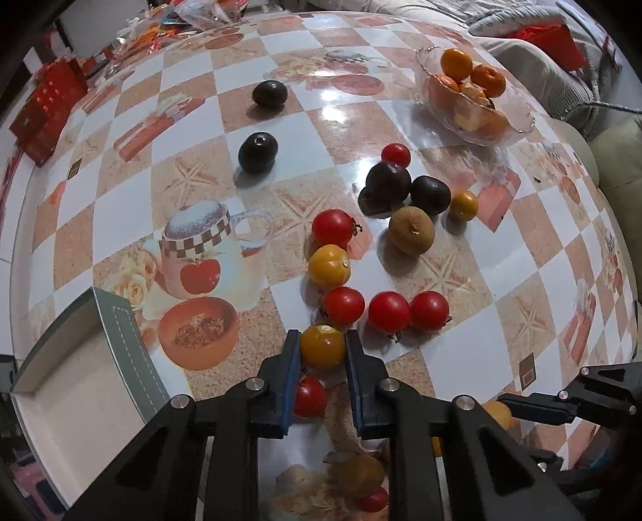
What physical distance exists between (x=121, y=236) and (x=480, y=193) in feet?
0.892

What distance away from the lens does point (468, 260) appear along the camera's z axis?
14.5 centimetres

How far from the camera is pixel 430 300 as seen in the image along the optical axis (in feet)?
0.389

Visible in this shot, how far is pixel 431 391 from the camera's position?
0.406 ft

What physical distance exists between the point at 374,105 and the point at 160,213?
190 mm

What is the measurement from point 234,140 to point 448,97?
165mm

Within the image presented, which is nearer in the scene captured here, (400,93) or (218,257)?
(218,257)

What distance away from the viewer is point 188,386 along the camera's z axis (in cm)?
11.5

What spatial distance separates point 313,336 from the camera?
0.111 metres

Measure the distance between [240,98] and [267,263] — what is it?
0.158 metres

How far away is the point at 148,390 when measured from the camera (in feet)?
0.303

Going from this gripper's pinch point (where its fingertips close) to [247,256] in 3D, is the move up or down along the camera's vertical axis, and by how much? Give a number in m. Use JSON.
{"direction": "up", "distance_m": 0.045}

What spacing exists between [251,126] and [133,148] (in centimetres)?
11.6

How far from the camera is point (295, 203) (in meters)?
0.146

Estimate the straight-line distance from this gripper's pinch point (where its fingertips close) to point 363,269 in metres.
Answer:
0.044

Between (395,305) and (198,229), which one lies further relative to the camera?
(198,229)

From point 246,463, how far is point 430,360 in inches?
4.54

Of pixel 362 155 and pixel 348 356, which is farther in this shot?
pixel 362 155

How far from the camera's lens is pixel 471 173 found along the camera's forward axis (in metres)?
0.164

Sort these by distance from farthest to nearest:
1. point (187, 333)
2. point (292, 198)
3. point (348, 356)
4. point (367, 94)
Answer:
1. point (367, 94)
2. point (292, 198)
3. point (187, 333)
4. point (348, 356)

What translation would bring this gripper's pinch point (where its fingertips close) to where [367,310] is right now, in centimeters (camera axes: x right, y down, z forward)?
(2.4, -1.5, 0.3)

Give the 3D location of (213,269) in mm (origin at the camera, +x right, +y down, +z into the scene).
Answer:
(-63, -2, 133)

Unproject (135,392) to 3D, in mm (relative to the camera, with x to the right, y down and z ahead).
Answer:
(-88, 55, 81)

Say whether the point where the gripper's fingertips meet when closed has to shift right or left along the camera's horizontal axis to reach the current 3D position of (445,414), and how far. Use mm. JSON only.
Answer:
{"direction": "right", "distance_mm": 40}

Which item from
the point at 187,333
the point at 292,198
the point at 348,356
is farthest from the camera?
the point at 292,198

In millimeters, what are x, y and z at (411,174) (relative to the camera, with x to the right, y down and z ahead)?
(62, -71, 158)

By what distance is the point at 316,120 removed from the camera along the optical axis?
165mm
